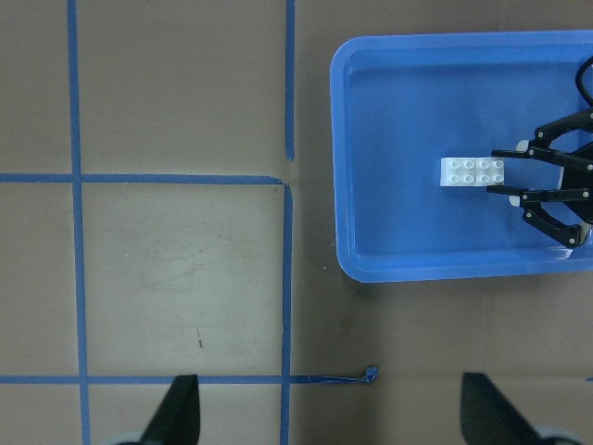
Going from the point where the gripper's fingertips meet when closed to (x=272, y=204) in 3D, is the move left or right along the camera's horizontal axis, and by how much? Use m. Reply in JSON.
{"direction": "left", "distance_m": 0.044}

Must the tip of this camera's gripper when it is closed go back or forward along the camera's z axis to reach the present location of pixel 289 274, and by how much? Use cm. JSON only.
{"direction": "forward", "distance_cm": 35.0}

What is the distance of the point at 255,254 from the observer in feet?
1.664

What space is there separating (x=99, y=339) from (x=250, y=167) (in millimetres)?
274

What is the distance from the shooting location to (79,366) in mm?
514

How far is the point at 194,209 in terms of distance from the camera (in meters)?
0.500

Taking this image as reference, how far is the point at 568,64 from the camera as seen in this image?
494mm

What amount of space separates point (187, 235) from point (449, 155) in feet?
1.054

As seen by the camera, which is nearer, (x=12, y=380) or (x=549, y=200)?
(x=549, y=200)

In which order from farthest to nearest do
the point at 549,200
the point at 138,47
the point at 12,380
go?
the point at 12,380 > the point at 138,47 > the point at 549,200

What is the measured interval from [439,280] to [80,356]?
44.1 cm

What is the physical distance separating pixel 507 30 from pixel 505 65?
40 mm

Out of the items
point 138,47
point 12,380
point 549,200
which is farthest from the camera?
point 12,380

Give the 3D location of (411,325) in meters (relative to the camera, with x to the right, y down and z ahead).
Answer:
(0.135, 0.127, 0.521)

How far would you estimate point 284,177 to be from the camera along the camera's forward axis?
19.67 inches

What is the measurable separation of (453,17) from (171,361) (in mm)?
520

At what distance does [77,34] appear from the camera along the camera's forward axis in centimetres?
47.7

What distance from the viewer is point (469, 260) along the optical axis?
19.77 inches

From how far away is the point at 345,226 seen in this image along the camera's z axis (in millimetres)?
475

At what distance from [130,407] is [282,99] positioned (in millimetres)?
412

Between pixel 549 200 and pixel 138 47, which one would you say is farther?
pixel 138 47

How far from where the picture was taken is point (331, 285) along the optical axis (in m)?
0.514

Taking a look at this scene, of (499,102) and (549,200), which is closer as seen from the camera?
(549,200)

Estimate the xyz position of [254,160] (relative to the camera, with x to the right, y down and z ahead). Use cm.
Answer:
(-5.4, -7.1, 49.7)

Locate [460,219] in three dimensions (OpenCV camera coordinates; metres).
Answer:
(0.190, -0.003, 0.509)

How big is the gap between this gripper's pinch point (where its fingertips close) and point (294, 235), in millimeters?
349

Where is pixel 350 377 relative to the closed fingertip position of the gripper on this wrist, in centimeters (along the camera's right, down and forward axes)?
(5.0, 13.3, 36.5)
